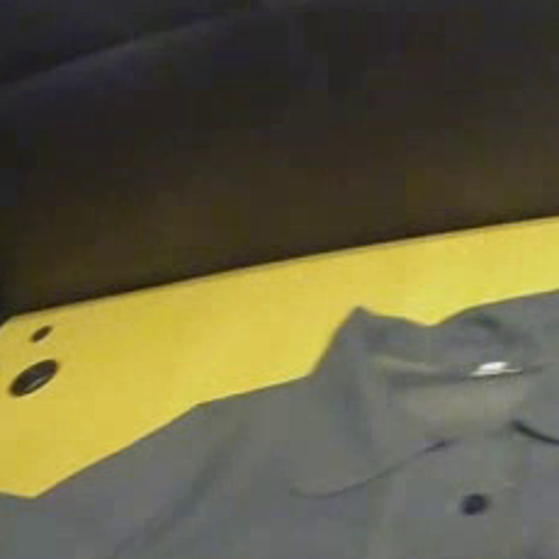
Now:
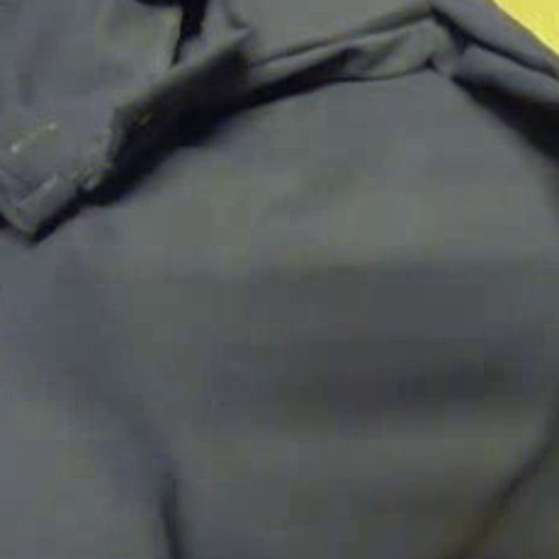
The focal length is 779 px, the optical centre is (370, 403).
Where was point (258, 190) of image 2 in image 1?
out of view
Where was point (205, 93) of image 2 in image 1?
out of view
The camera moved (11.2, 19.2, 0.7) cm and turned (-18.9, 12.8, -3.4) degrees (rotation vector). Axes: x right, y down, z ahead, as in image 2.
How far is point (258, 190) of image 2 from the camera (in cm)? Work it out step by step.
Same point in image 1: out of view, so can't triangulate
Estimated depth ≈ 22.6 cm
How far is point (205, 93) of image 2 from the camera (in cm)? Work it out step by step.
Same point in image 1: out of view, so can't triangulate
Estimated depth ≈ 23.7 cm
